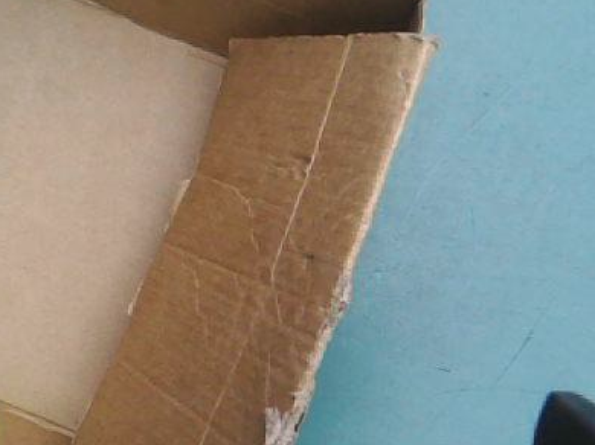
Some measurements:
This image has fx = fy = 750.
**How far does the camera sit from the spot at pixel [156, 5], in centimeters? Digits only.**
30.7

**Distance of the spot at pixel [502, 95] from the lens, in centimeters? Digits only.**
33.9

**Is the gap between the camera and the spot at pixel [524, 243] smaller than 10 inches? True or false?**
False

